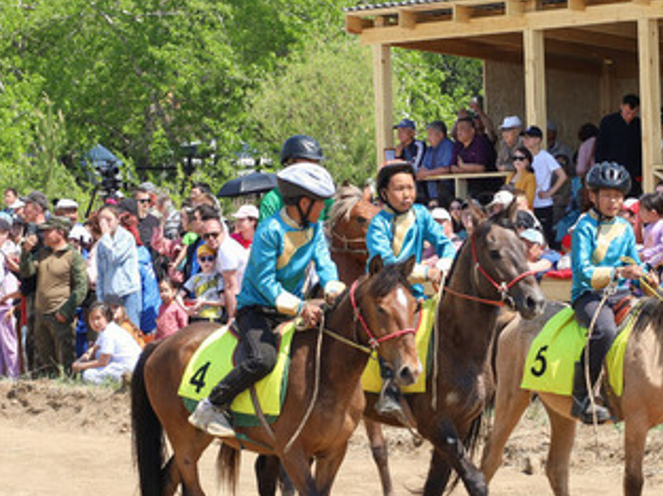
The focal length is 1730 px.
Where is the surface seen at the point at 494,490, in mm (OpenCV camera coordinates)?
(1249, 1855, 13206)

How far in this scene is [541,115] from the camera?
18.9 m

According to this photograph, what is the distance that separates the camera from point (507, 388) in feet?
36.7

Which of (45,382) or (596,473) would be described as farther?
(45,382)

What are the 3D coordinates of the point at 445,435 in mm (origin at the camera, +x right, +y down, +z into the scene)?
(652, 1066, 9828)

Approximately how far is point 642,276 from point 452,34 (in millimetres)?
9408

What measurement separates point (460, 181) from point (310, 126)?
9924 millimetres

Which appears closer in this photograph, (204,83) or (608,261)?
(608,261)

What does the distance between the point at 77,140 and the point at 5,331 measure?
947 inches

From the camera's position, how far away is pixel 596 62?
2328 cm

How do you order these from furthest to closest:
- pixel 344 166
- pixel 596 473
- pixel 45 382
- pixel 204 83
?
pixel 204 83 > pixel 344 166 > pixel 45 382 > pixel 596 473

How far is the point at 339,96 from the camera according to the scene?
29.7 m

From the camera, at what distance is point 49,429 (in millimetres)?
16618

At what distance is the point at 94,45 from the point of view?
137 ft

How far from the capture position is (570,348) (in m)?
10.7

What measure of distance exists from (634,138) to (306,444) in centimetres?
998

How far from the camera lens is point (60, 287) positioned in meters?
18.0

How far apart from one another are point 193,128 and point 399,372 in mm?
33709

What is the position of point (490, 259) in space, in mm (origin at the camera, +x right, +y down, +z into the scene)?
(887, 65, 9607)

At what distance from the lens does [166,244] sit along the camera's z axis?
19922 millimetres

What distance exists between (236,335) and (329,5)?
27.1 meters

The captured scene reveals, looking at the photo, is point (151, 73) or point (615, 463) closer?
point (615, 463)

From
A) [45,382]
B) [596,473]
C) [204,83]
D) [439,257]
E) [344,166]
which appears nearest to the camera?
[439,257]
